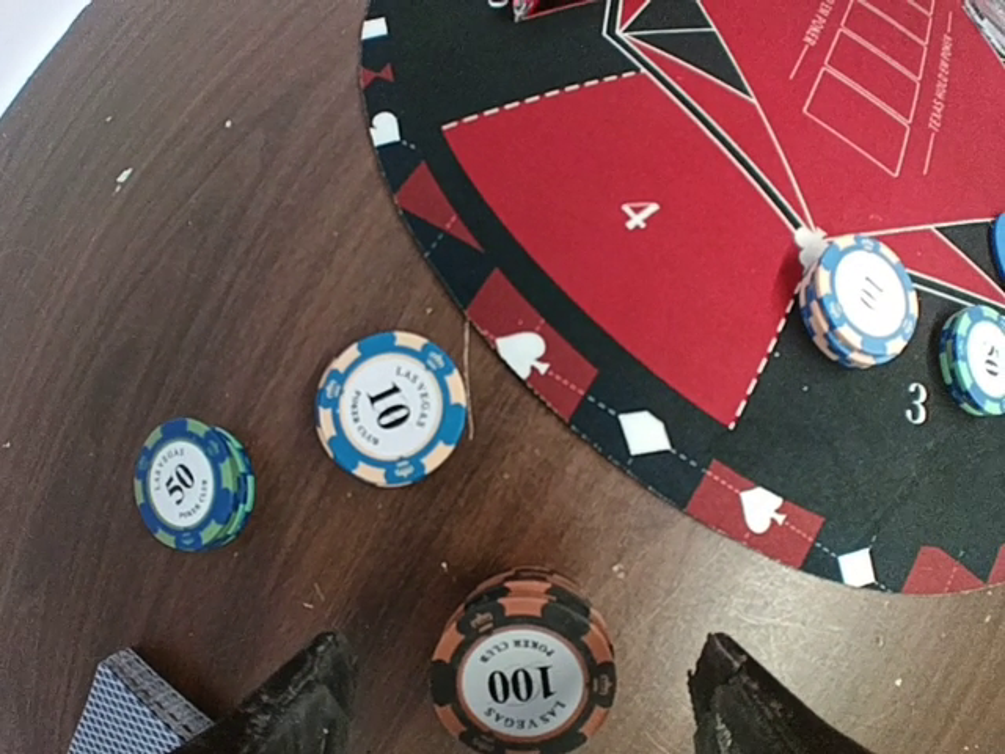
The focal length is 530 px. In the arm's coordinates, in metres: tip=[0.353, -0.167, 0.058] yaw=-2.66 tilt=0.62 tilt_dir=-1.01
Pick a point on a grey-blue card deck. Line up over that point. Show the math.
Grey-blue card deck: pixel (134, 707)
Spot straight below the gripper: (525, 654)
Error right in the picture ≈ -0.127 m
Error up in the picture ≈ -0.044 m
Picture right, in the arm's axes = (cos(yaw), sin(yaw)) = (cos(-2.66), sin(-2.66)) = (-0.886, -0.463)
Picture up, in the arm's axes = (-sin(yaw), cos(yaw)) = (0.463, -0.886)
Move = error right × picture right + error up × picture up = -0.127 × (-0.886, -0.463) + (-0.044) × (0.463, -0.886) = (0.092, 0.098) m
New position = tip + move = (0.353, -0.167) + (0.092, 0.098) = (0.445, -0.069) m
Length of the move = √(0.092² + 0.098²) = 0.134 m
Lined up before moving (within 0.02 m)? 0.134 ≥ 0.02, so no
